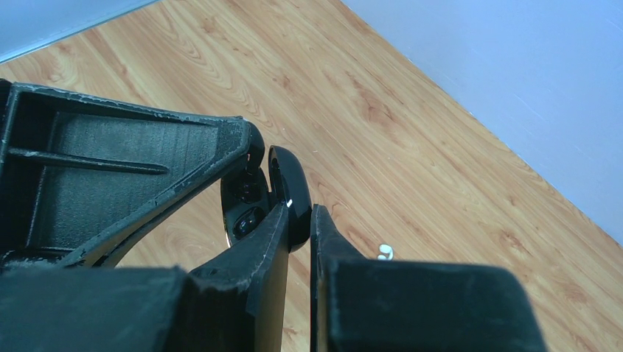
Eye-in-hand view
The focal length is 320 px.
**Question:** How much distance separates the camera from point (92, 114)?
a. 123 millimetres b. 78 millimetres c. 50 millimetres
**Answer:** a

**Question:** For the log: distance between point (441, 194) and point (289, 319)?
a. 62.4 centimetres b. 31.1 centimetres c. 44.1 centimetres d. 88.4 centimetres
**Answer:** b

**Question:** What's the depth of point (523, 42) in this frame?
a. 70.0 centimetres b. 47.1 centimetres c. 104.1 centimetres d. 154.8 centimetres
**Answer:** b

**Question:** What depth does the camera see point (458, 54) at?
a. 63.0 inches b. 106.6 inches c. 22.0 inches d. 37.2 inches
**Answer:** c

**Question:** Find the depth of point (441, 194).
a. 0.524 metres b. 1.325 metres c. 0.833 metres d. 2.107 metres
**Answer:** a

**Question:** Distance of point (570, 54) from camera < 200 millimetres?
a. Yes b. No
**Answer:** b

